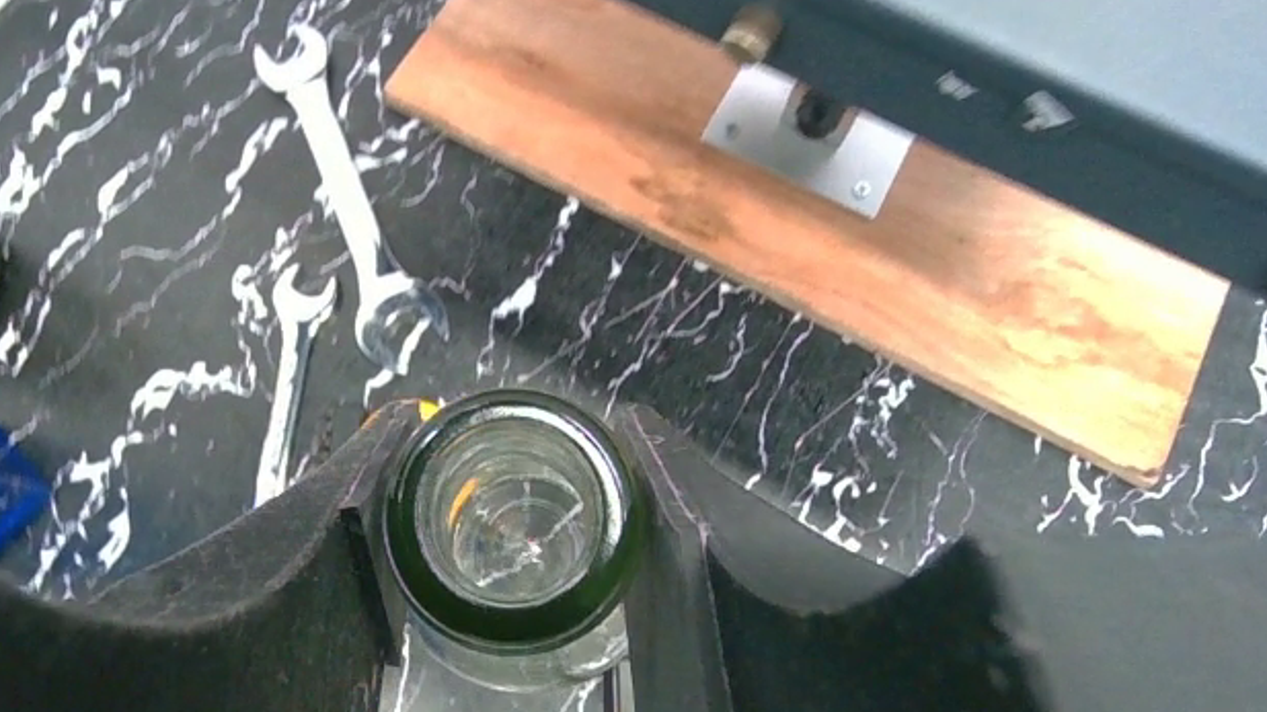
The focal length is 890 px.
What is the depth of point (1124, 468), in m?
0.416
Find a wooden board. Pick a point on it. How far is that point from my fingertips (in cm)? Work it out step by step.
Where the fingertips would meet: at (482, 412), depth ≈ 14.9 cm
Wooden board: at (1009, 296), depth ≈ 44.6 cm
Ahead = object depth − fingertip depth = 44.6 − 14.9 = 29.7 cm
Right of the fingertips ≈ 24.9 cm
Down from the fingertips ≈ -2.3 cm
Straight-line distance = √(ahead² + right² + down²) = √(29.7² + 24.9² + (-2.3)²) = 38.8 cm
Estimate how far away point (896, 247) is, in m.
0.457
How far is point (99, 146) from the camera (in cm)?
51.3
